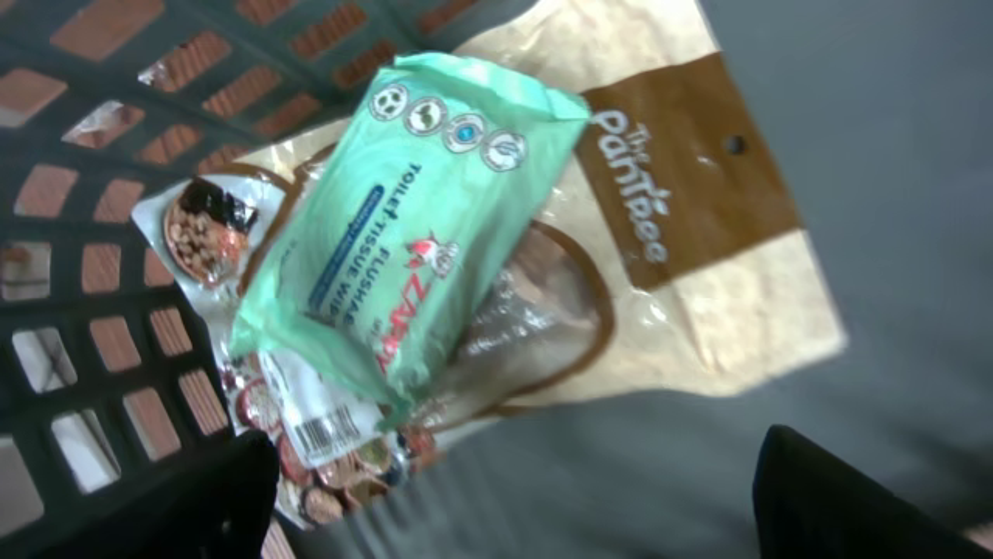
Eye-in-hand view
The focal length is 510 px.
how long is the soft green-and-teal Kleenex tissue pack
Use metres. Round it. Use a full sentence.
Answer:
Taking its longest dimension, the soft green-and-teal Kleenex tissue pack measures about 0.12 m.
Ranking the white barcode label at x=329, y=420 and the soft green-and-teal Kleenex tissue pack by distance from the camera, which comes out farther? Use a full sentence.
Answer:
Between the white barcode label at x=329, y=420 and the soft green-and-teal Kleenex tissue pack, the one lying at greater depth is the white barcode label.
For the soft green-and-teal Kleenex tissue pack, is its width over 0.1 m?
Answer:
No.
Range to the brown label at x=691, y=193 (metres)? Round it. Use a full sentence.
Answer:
In this image, the depth of the brown label at x=691, y=193 is roughly 0.17 m.
